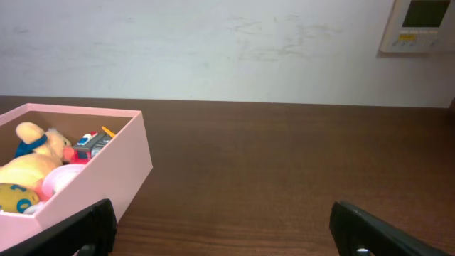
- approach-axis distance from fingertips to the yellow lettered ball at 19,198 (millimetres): 118
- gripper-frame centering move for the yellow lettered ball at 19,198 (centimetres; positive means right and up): [-22.2, -10.0]
